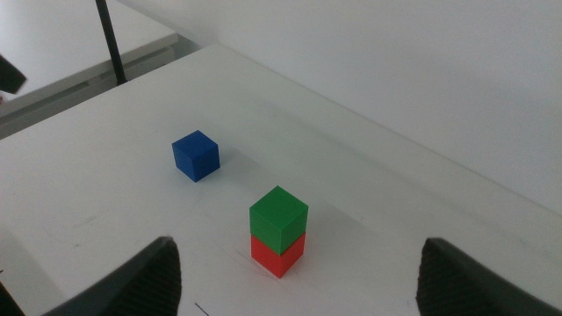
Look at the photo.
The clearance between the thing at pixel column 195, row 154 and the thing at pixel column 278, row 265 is 15.6 cm.
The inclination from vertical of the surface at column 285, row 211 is 88 degrees.
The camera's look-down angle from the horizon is 43 degrees.
